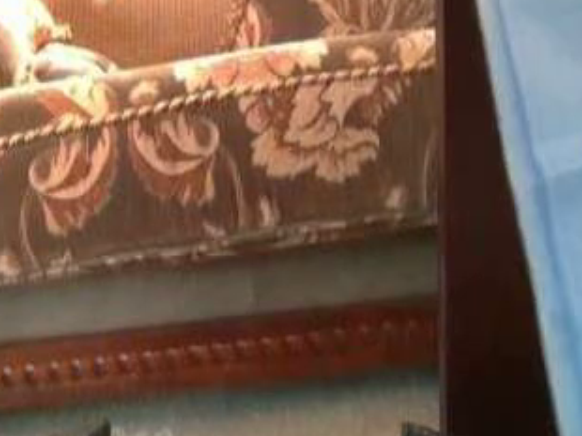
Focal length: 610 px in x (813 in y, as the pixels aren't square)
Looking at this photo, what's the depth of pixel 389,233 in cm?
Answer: ~93.4 centimeters
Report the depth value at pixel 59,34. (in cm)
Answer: ~160.0 centimeters
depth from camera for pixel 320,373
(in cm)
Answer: ~101.8 centimeters
